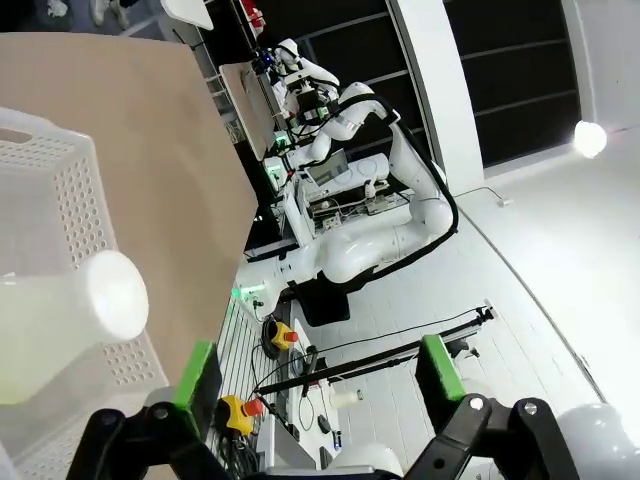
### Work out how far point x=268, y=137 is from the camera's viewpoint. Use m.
About 2.446 m

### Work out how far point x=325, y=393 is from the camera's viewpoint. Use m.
About 1.570 m

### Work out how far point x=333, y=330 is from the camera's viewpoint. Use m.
About 3.833 m

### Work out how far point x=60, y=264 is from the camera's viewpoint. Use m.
About 0.320 m

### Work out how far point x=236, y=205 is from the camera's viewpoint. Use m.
About 0.989 m

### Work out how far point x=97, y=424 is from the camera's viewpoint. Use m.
About 0.081 m

